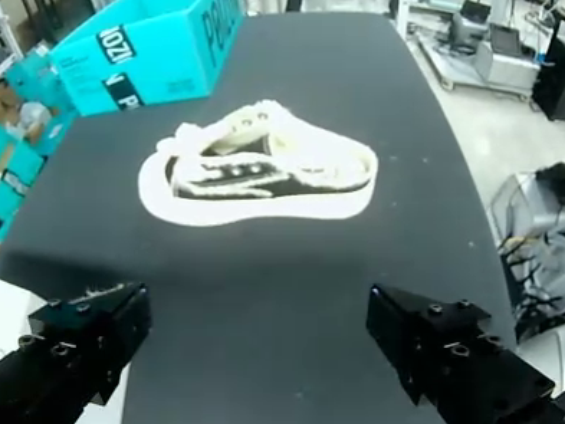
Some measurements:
Query: Tell me whether the shoe located at (260,164) is closer to the camera than the spot at (52,122). (Y/N)
Result: Y
Query: Is the spot at (59,91) in excess of 0.8 meters from the lens? (Y/N)
Result: Y
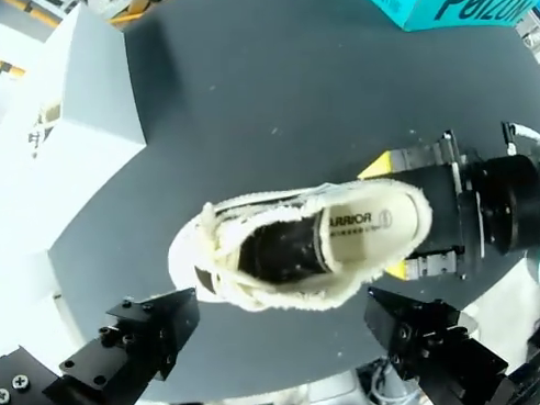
Query: Tell me whether the spot at (409,328) is closer to the camera than the spot at (424,142). (Y/N)
Result: Y
Query: Is the spot at (91,239) in excess of 0.5 meters from the lens? (Y/N)
Result: N
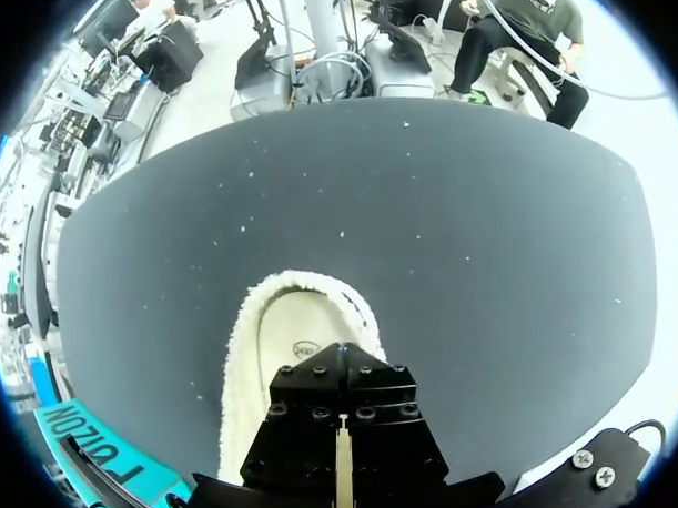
Query: Tell me whether the spot at (186,168) is closer to the camera than the beige insole located at (303,329). (Y/N)
Result: N
Query: Is the spot at (189,399) in excess of 0.078 meters from the lens? (Y/N)
Result: Y
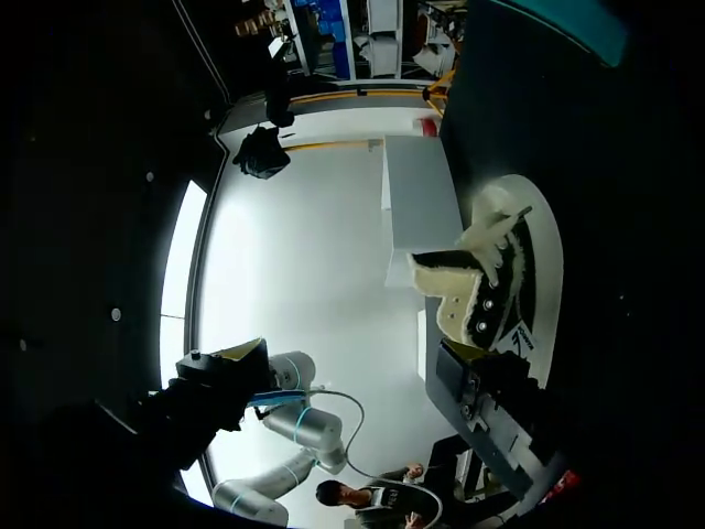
Query: Tell me whether the spot at (295,166) is closer to the camera than the white box located at (425,204). (Y/N)
Result: N
Query: Is the shoe located at (496,282) in excess of 0.3 meters from the lens? (Y/N)
Result: N
